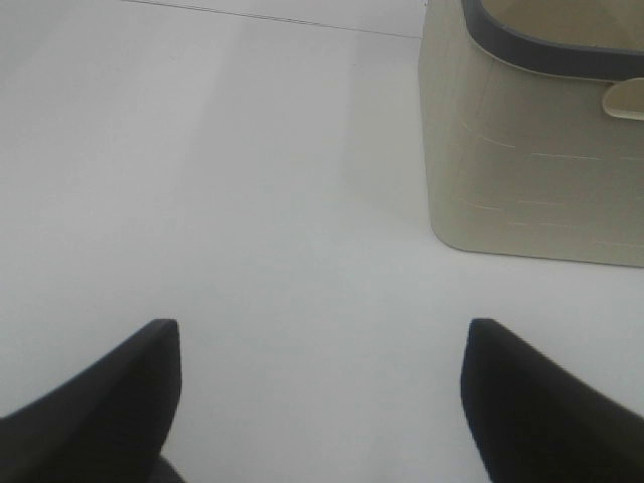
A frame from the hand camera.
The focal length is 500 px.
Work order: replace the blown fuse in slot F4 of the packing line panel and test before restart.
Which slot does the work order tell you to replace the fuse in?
Slot F4
Is point (x=358, y=198) less than 100 centimetres out from the lens? Yes or no?
Yes.
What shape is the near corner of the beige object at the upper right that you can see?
Rounded
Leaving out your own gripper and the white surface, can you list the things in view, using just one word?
Bin
camera distance: point (x=79, y=150) less than the beige basket at (x=534, y=150)? Yes or no?
No.
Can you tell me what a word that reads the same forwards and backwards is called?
A palindrome
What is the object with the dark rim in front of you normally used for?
Holding or storing things
